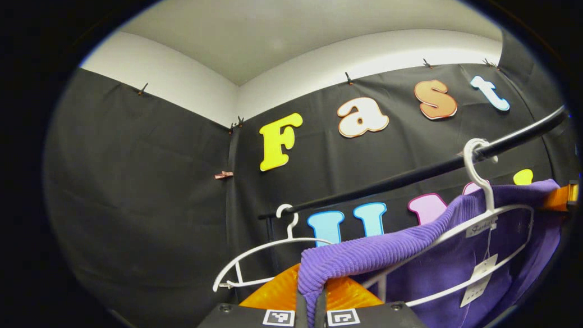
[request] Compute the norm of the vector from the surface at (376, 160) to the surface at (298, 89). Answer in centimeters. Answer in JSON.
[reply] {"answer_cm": 104.8}
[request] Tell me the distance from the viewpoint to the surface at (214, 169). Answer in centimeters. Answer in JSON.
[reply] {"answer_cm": 104.3}
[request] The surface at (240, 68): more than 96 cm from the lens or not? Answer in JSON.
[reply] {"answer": true}
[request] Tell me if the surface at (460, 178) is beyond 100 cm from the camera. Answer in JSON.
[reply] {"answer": false}
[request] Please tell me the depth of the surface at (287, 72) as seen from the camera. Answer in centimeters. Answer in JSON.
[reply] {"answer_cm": 157.2}
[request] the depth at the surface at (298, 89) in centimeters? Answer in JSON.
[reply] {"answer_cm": 137.7}
